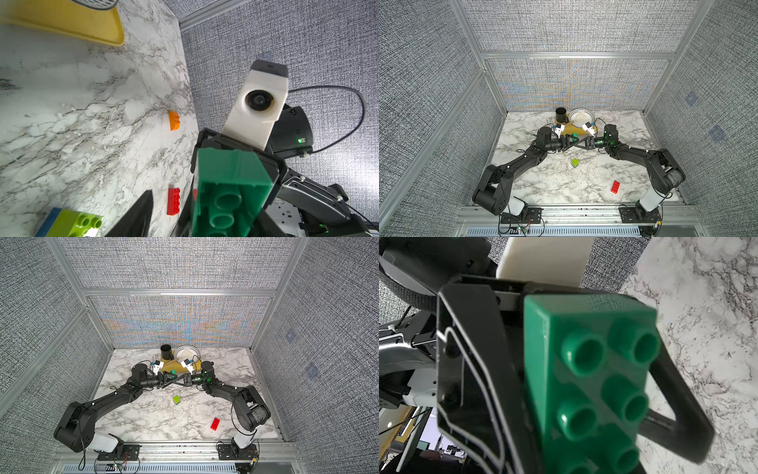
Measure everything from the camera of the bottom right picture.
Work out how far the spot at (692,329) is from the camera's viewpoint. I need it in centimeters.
Around 36.0 centimeters.

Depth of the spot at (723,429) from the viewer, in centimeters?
Looks like 27.6 centimeters.

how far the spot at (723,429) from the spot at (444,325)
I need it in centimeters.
roughly 29.3 centimeters

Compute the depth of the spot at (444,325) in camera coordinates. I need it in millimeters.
About 96 millimeters from the camera.

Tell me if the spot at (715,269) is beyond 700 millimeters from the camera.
nope

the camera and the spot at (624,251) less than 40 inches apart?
yep

